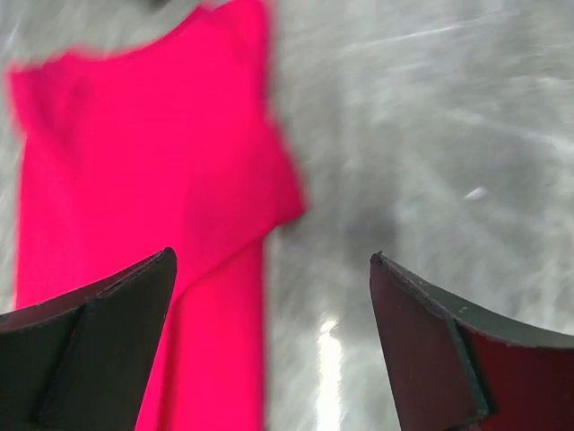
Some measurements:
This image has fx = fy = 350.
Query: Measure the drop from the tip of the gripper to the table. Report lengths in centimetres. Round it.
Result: 10 centimetres
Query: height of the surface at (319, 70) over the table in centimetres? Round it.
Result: 0 centimetres
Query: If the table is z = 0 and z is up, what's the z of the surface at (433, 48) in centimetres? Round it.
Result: 0 centimetres
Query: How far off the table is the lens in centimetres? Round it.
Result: 24 centimetres
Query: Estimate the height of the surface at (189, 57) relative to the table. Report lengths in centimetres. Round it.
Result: 2 centimetres
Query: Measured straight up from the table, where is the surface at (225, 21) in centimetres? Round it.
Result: 2 centimetres
